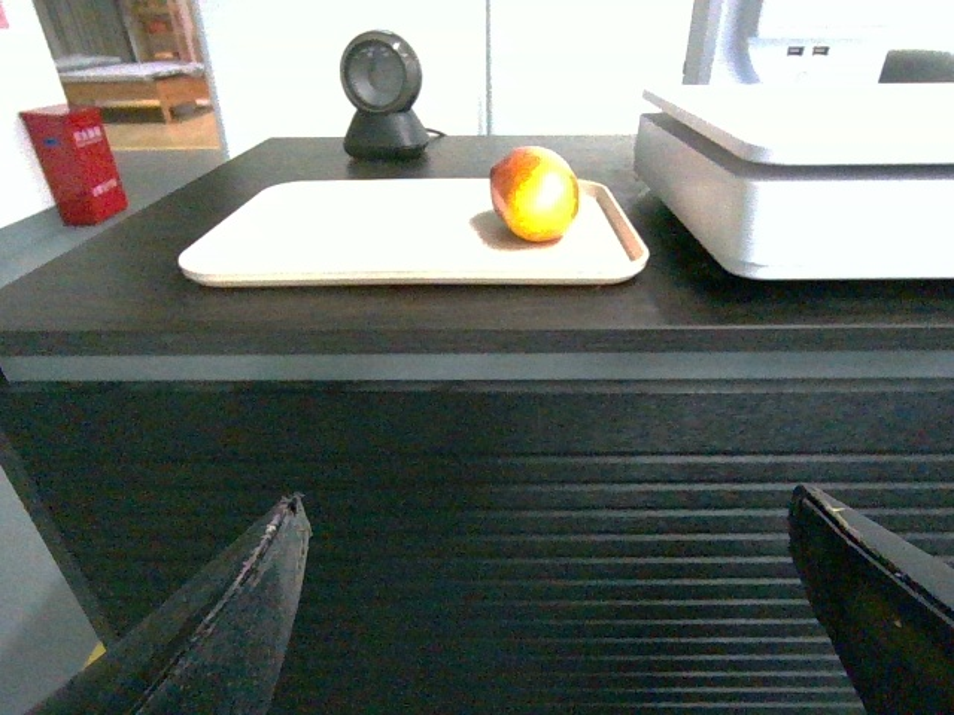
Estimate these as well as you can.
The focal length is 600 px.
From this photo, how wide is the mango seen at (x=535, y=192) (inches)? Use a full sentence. From the image, the width of the mango seen at (x=535, y=192) is estimated at 2.4 in.
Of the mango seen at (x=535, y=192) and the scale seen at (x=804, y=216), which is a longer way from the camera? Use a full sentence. Between the scale seen at (x=804, y=216) and the mango seen at (x=535, y=192), the one that lies farther from the camera is the mango.
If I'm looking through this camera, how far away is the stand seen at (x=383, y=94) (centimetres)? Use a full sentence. The stand seen at (x=383, y=94) has a depth from the camera of 67.5 cm.
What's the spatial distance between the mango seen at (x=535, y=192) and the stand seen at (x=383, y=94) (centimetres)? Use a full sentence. The estimated distance from the stand seen at (x=383, y=94) to the mango seen at (x=535, y=192) is 36.3 cm.
